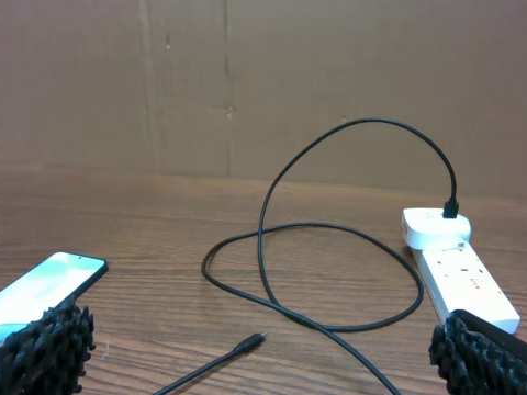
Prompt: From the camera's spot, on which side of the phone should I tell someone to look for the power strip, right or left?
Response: right

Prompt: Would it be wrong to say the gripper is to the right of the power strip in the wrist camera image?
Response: yes

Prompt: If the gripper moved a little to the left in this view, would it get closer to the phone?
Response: yes

